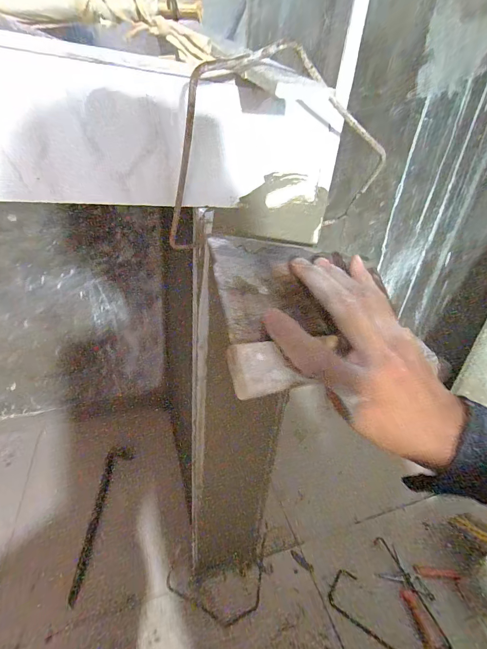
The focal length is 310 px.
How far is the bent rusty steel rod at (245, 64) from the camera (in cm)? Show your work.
Endpoints: (181, 153), (386, 153)
Real span ≈ 17.9 cm
Apparent span = 386 − 181 = 205 px
Depth = focal length × real span ÷ apparent span = 310 × 17.9 ÷ 205 = 27.1 cm
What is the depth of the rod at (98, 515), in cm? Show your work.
Endpoints: (129, 447), (67, 603)
Real span ≈ 39.8 cm
Apparent span = √((129 − 67)² + (603 − 447)²) = 168 px
Depth = focal length × real span ÷ apparent span = 310 × 39.8 ÷ 168 = 73.4 cm
